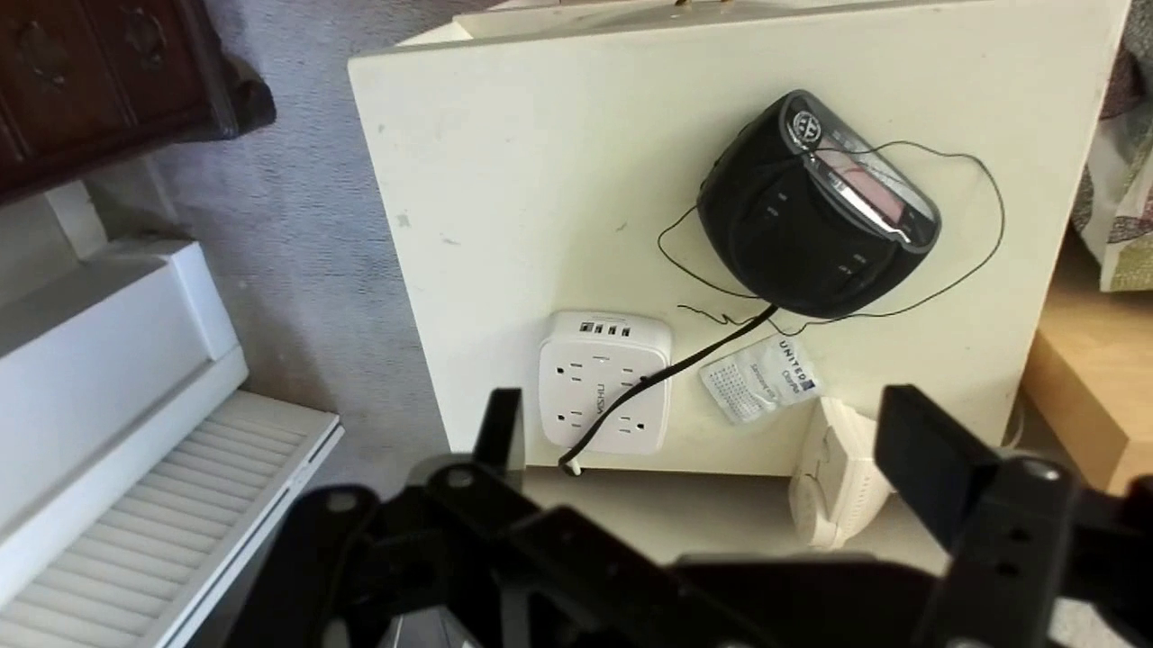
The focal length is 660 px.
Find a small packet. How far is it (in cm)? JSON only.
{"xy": [764, 382], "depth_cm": 51.1}
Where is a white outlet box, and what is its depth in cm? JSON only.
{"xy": [581, 357], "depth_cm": 48.3}
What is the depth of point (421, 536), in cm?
11.1
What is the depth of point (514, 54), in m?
0.414
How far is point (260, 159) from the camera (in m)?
1.283
